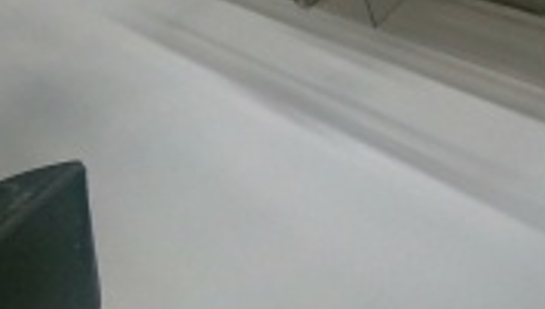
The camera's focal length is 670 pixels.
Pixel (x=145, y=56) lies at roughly 33 cm from the camera.
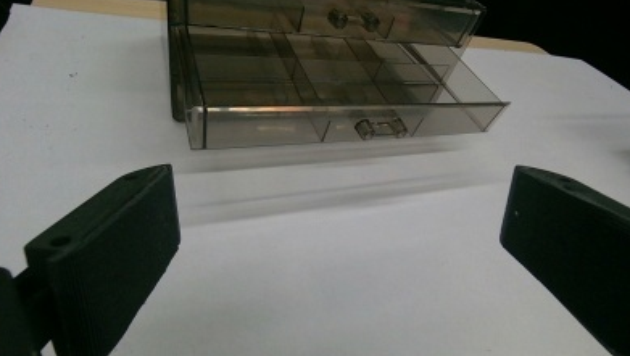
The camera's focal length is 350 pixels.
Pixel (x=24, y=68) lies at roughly 26 cm from the camera.
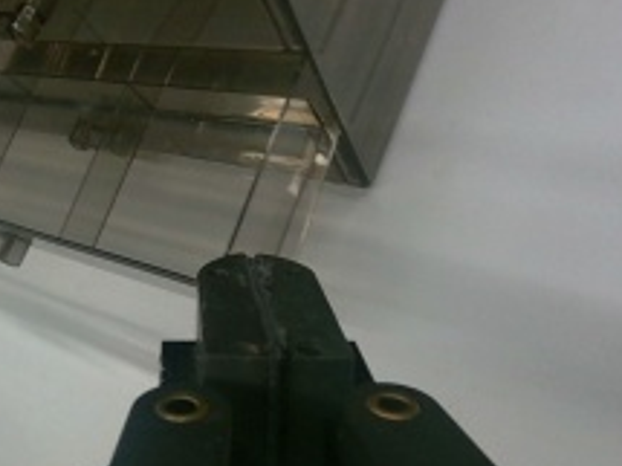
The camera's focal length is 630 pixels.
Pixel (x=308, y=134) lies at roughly 19 cm from the camera.
